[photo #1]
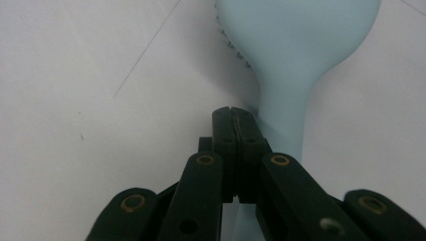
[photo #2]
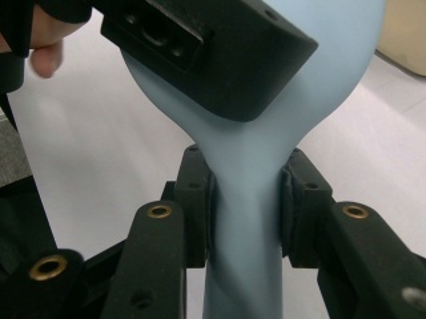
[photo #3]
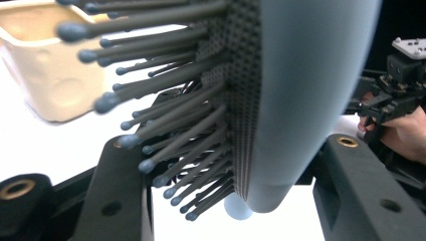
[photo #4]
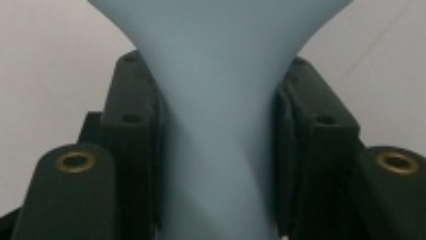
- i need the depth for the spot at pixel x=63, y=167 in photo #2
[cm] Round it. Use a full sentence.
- In camera coordinates, the spot at pixel x=63, y=167 in photo #2 has a depth of 20 centimeters.
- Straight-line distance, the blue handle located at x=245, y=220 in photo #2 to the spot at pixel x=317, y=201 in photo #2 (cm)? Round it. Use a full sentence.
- Going straight from the blue handle located at x=245, y=220 in photo #2 to the spot at pixel x=317, y=201 in photo #2 covers 2 centimeters.
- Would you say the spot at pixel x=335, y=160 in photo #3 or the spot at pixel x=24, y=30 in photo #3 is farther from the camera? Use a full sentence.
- Of the two, the spot at pixel x=335, y=160 in photo #3 and the spot at pixel x=24, y=30 in photo #3, the farther is the spot at pixel x=24, y=30 in photo #3.
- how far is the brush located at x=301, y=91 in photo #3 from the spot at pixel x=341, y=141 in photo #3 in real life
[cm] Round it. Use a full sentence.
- Taking depth into account, the spot at pixel x=341, y=141 in photo #3 and the brush located at x=301, y=91 in photo #3 are 4 centimeters apart.
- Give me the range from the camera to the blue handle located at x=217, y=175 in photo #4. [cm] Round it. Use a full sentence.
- Relative to the camera, the blue handle located at x=217, y=175 in photo #4 sits at a depth of 9 centimeters.
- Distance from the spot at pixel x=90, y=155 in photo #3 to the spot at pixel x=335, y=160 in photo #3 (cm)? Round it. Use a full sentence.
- The straight-line distance between the spot at pixel x=335, y=160 in photo #3 and the spot at pixel x=90, y=155 in photo #3 is 25 centimeters.
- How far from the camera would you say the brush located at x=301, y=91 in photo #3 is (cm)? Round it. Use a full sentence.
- From where the picture was taken, the brush located at x=301, y=91 in photo #3 is about 5 centimeters away.
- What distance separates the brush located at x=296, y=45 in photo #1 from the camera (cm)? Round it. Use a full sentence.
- The brush located at x=296, y=45 in photo #1 is at a depth of 8 centimeters.
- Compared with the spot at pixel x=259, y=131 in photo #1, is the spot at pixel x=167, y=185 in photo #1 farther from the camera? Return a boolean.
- true
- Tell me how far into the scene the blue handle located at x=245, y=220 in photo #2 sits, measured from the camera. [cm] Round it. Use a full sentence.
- The blue handle located at x=245, y=220 in photo #2 has a depth from the camera of 8 centimeters.
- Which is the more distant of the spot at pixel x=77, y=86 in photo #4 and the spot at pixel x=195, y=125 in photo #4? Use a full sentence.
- Depth comparison of the spot at pixel x=77, y=86 in photo #4 and the spot at pixel x=195, y=125 in photo #4: the farther is the spot at pixel x=77, y=86 in photo #4.
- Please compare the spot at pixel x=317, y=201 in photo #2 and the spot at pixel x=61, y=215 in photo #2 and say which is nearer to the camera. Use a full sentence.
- For the spot at pixel x=317, y=201 in photo #2 versus the spot at pixel x=61, y=215 in photo #2, closer to the camera is the spot at pixel x=317, y=201 in photo #2.
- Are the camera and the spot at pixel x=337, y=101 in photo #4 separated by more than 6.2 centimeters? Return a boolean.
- true
